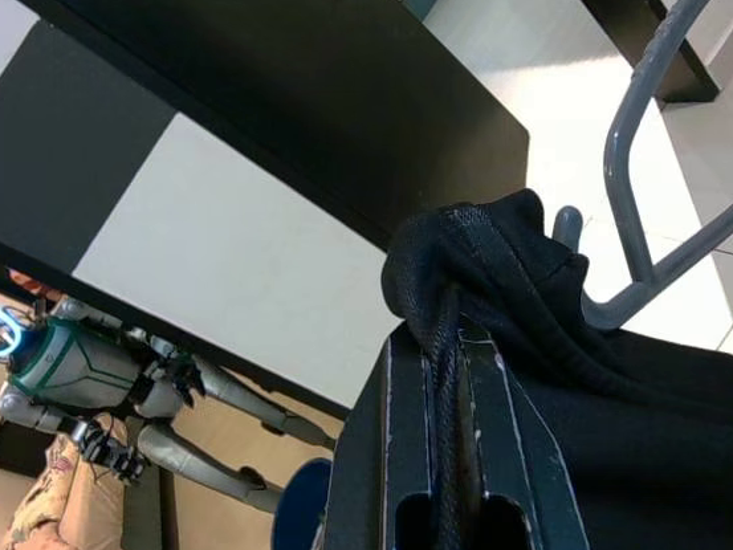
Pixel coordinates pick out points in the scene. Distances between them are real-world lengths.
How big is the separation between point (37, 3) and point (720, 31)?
54.66 inches

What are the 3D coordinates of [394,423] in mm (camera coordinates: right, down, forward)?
(4, 21, 75)

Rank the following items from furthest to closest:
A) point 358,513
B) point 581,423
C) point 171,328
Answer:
point 171,328
point 581,423
point 358,513

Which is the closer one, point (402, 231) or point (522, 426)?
point (522, 426)

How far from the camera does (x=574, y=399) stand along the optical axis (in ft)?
0.354

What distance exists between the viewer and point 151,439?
1.289 metres

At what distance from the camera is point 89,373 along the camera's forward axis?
1250 millimetres

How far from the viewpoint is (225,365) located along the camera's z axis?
3.381ft

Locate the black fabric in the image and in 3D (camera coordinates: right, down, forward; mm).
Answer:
[493, 280], at (23, 1, 99)

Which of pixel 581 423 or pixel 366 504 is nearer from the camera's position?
pixel 366 504

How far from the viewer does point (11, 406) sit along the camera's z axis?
3.861 feet

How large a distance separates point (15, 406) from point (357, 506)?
1.369 metres

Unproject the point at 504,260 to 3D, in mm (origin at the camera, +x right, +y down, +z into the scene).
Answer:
(25, -3, 100)

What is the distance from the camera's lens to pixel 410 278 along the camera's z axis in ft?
0.307

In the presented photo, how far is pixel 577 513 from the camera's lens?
64mm

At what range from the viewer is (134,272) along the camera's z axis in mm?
944

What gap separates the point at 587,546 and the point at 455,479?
1.8cm

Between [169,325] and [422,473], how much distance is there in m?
0.988
